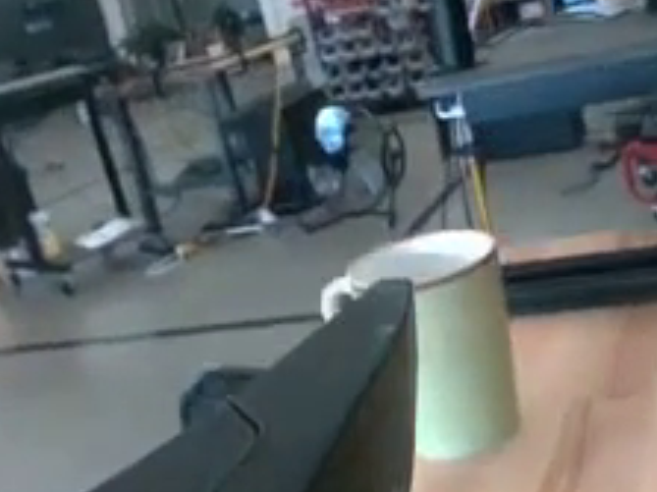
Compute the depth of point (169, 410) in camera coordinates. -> 301 cm
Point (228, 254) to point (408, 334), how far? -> 417 cm
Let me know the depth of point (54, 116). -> 444 cm
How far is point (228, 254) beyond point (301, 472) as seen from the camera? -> 418 cm
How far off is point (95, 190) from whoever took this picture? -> 449 cm
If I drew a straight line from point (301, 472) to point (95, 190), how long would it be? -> 455 cm
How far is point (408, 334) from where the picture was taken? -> 9 cm
